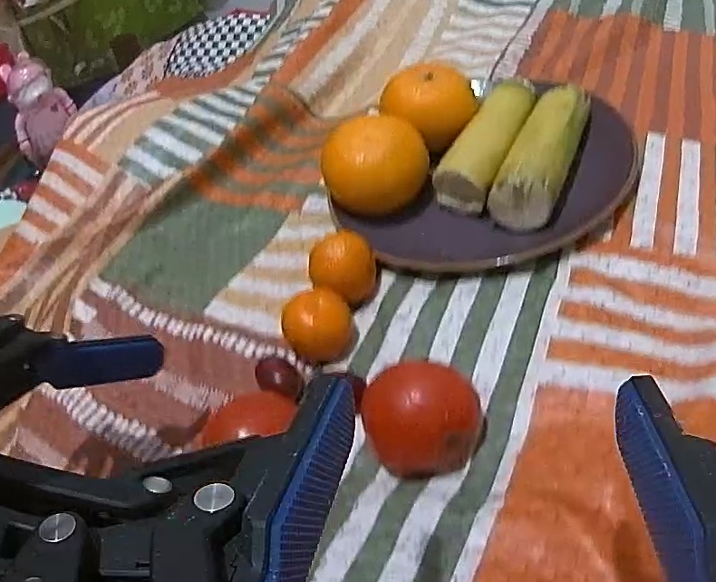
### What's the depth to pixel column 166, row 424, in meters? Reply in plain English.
From where the picture was taken, pixel column 166, row 424 is about 0.267 meters away.

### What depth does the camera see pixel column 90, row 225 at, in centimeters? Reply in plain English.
In this image, the depth of pixel column 90, row 225 is roughly 43.0 centimeters.

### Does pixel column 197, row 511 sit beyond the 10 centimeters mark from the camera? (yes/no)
no

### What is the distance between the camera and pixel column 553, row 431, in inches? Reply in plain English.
In camera coordinates, pixel column 553, row 431 has a depth of 8.2 inches.

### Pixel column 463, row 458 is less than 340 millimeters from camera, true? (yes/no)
yes

